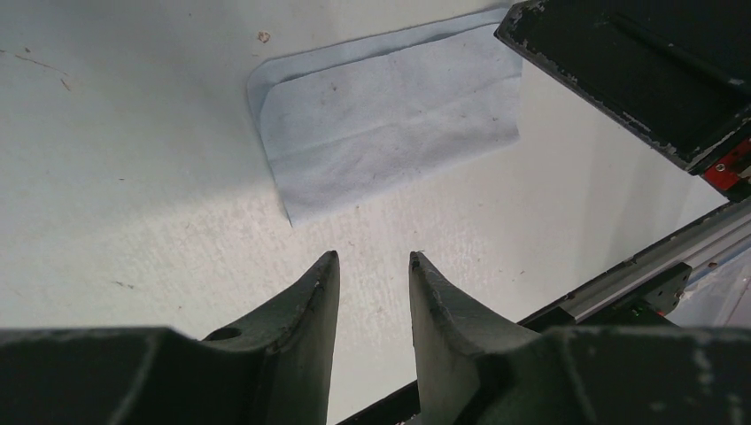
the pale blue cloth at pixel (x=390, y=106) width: 0.07 m
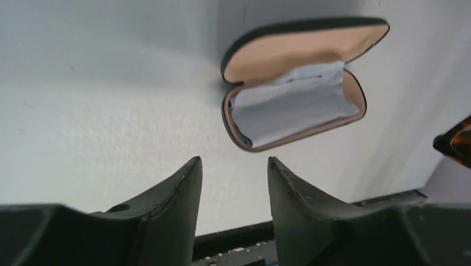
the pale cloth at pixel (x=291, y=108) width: 0.05 m
